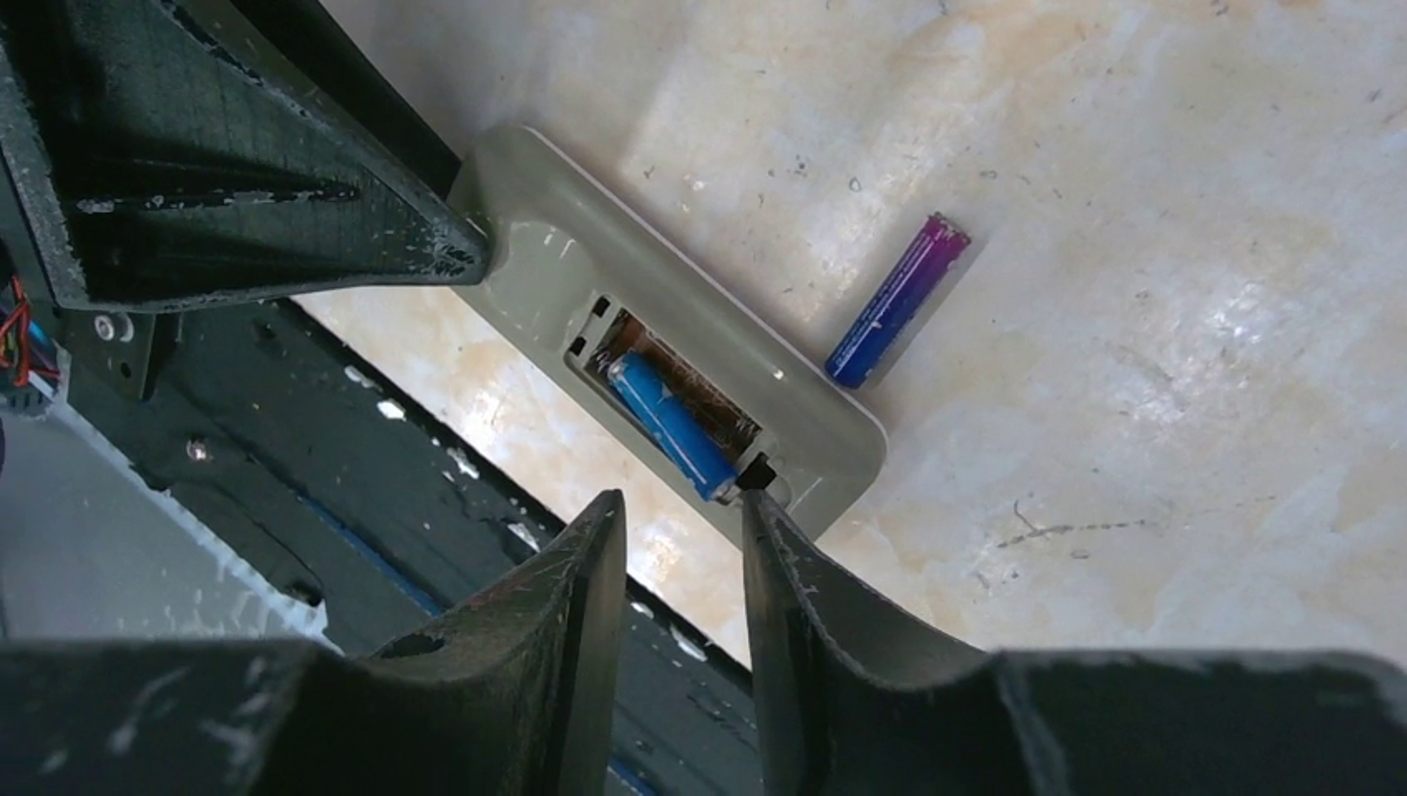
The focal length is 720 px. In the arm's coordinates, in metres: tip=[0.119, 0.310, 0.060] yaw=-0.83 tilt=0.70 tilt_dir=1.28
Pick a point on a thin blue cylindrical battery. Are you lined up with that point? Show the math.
Thin blue cylindrical battery: at (686, 443)
Spot straight below the gripper: (729, 460)
Error right in the picture ≈ -0.011 m
Error up in the picture ≈ 0.003 m
Picture right, in the arm's axes = (cos(yaw), sin(yaw)) = (cos(-0.83), sin(-0.83)) = (0.675, -0.738)
Picture up, in the arm's axes = (-sin(yaw), cos(yaw)) = (0.738, 0.675)
Move = error right * picture right + error up * picture up = -0.011 * (0.675, -0.738) + 0.003 * (0.738, 0.675) = (-0.005, 0.010) m
Goal = tip + move = (0.119, 0.310) + (-0.005, 0.010) = (0.114, 0.320) m
Distance to move = sqrt((-0.005)^2 + 0.010^2) = 0.011 m
Lined up (within 0.02 m)? 0.011 < 0.02, so yes
